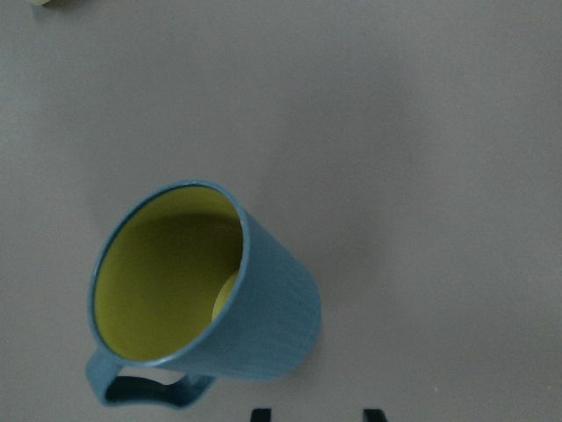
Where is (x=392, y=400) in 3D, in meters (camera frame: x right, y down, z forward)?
(0.070, 0.121, 0.257)

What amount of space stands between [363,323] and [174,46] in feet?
0.73

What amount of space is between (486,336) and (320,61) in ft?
0.64

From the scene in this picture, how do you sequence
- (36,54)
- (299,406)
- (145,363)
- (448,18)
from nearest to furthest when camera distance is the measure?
(145,363)
(448,18)
(299,406)
(36,54)

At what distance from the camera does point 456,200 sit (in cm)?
24.1

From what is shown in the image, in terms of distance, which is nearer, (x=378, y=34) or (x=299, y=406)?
(x=378, y=34)

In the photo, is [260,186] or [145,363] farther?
[260,186]

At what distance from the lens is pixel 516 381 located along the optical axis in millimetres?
240

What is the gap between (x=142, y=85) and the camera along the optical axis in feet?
0.93

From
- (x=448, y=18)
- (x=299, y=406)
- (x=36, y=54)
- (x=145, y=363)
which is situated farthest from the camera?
(x=36, y=54)

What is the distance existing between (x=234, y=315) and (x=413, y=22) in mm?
198

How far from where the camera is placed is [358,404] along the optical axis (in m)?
0.26

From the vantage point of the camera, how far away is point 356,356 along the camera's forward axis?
0.26 m

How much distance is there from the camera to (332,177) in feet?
0.84

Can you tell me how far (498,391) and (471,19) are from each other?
220mm

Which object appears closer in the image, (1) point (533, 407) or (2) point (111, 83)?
(1) point (533, 407)

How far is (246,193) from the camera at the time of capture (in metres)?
0.27

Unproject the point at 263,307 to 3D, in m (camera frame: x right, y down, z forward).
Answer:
(-0.008, 0.044, 0.182)

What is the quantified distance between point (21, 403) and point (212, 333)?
10.49 inches

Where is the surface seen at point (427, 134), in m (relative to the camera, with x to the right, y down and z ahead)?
(0.087, -0.045, 0.243)

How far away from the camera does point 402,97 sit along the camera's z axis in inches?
9.64

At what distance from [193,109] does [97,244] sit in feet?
0.40

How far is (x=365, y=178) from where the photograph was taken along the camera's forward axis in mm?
252
